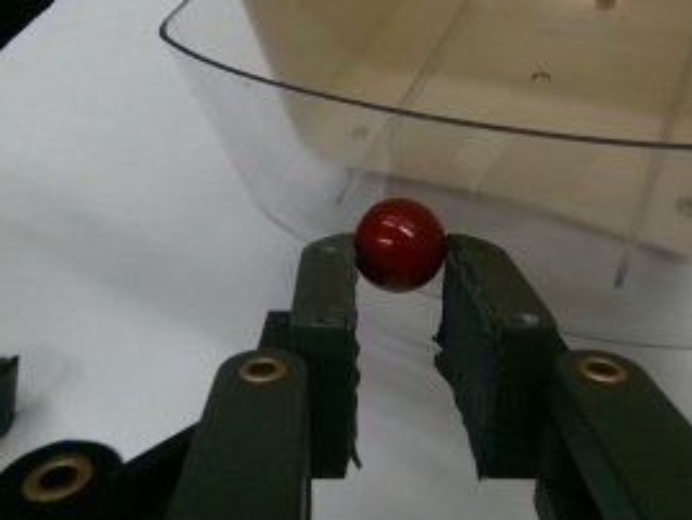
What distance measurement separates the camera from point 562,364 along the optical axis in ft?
0.233

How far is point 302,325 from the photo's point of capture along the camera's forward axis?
0.239ft

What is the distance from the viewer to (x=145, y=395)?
0.537ft

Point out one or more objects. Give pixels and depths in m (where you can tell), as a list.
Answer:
- white table cover (68,196): 0.221 m
- clear drawer (582,132)
- red knob (400,243): 0.097 m

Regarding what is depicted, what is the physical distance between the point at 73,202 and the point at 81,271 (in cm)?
3.7

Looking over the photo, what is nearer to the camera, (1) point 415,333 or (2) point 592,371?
(2) point 592,371

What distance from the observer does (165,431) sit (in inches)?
6.14

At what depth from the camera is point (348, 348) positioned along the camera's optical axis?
73 millimetres

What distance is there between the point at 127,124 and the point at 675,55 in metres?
0.213

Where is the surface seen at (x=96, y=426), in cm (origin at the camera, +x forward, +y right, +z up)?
(16.2, -7.1, -4.7)

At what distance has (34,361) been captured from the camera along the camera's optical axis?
179mm

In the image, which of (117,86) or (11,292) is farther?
(117,86)

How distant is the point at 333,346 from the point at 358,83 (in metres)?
0.168

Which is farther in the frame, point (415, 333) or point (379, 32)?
point (379, 32)

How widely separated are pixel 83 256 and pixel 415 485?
14.1cm

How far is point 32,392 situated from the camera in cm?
17.3

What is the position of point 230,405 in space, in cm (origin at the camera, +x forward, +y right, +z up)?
(6.3, -1.3, -1.6)

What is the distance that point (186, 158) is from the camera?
217mm
